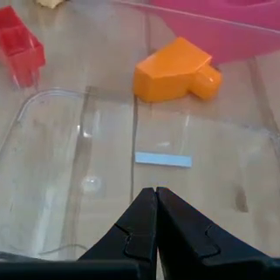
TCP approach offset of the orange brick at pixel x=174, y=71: 153 millimeters.
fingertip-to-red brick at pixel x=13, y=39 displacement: Left 106 millimeters, then up 64 millimeters, then forward 146 millimeters.
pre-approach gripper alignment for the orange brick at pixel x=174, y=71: Right 24 millimeters, then up 39 millimeters.
